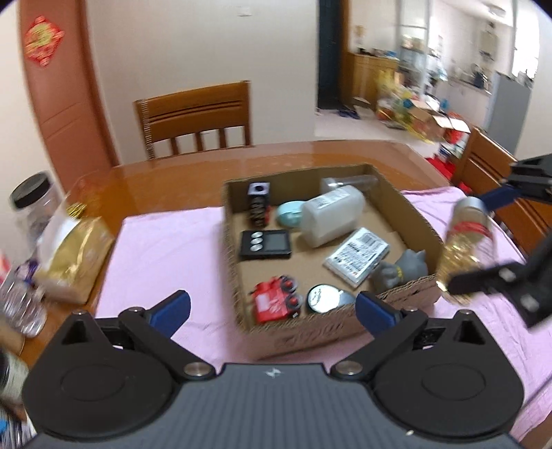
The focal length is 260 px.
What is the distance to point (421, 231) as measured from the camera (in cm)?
30.4

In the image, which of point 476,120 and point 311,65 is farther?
point 476,120

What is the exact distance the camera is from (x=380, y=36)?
287.4cm

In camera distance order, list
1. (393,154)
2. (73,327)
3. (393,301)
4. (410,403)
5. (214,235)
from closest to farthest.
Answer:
(410,403) < (73,327) < (393,301) < (214,235) < (393,154)

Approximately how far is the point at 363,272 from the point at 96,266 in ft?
1.26

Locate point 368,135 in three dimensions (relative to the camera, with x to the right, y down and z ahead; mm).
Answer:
(1085, -1104, 2640)

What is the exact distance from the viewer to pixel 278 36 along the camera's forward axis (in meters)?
1.53

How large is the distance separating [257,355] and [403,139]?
308.8 cm

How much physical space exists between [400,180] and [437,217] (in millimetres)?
135

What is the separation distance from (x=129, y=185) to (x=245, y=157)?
281mm

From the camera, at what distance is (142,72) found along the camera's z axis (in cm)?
152.9

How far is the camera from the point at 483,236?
13.1 cm

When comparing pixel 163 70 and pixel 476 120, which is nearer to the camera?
pixel 163 70

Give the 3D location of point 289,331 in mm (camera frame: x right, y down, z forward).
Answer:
(15, 87, 212)

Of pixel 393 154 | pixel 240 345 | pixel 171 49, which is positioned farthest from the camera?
pixel 171 49

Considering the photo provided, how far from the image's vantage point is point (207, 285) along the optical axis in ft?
1.06

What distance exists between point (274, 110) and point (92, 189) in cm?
177.0

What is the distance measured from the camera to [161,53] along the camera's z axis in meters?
1.47

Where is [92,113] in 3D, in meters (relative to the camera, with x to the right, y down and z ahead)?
(-1.453, -0.956, 1.520)

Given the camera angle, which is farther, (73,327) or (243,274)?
(243,274)

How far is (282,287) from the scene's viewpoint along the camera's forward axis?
0.27 meters

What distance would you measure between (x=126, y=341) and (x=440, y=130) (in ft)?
11.48

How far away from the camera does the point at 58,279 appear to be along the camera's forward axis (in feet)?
0.85
